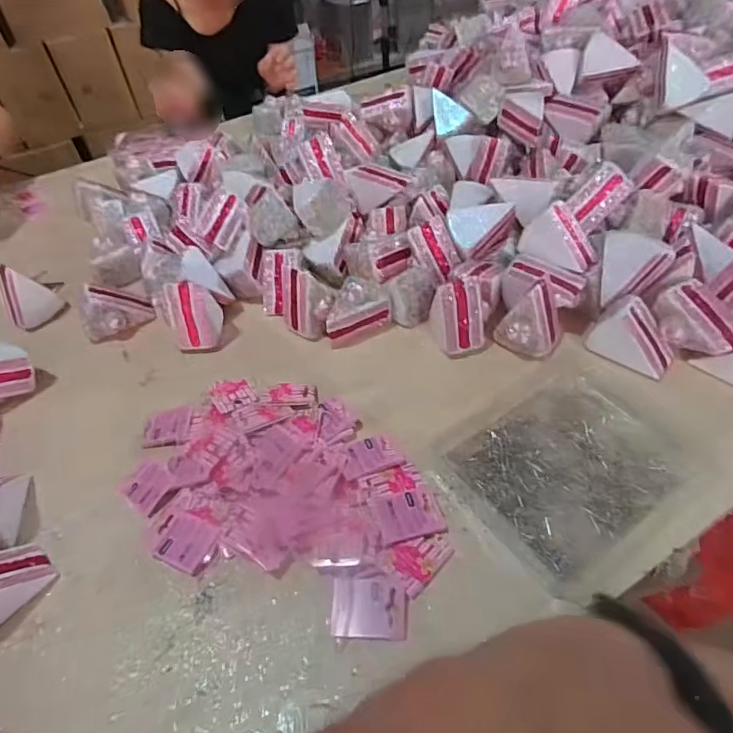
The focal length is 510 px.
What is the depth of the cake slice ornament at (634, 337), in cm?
58.5
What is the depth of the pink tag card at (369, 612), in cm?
43.5
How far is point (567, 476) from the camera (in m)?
0.51
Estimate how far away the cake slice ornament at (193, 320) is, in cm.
64.2
